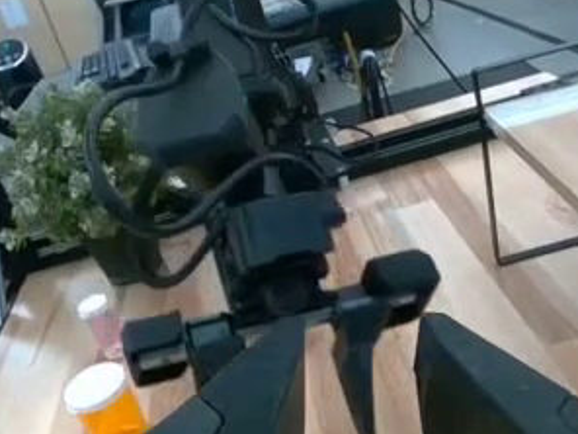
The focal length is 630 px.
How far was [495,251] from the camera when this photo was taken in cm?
57.5

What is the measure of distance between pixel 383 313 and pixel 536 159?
0.149 meters

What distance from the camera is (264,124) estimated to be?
0.417m

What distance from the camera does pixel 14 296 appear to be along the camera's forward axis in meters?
0.759

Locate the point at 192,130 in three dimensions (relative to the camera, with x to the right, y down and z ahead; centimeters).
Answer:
(-5.1, -4.6, 33.7)

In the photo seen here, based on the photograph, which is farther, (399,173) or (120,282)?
(399,173)

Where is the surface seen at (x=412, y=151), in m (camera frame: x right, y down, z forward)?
(0.158, -0.083, 0.795)

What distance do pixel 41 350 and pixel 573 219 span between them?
1.769 ft

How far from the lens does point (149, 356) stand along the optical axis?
0.332m

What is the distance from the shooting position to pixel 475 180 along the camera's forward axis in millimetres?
713

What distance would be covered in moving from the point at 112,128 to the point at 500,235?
0.391 metres

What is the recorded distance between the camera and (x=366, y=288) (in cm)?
36.9

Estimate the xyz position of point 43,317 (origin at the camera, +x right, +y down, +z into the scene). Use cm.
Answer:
(-27.0, 11.1, 69.3)

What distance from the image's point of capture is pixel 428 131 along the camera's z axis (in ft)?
2.684

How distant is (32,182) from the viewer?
0.606 metres

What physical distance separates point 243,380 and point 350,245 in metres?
0.586

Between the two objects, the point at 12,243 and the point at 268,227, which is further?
the point at 12,243

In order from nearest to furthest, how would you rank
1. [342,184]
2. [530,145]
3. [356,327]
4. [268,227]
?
[268,227]
[356,327]
[530,145]
[342,184]

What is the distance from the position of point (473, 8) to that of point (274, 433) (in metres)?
4.796

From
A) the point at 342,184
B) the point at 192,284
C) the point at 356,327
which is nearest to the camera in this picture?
the point at 356,327

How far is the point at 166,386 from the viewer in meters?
0.535

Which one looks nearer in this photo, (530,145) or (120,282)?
(530,145)

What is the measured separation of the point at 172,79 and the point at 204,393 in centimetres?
30.2
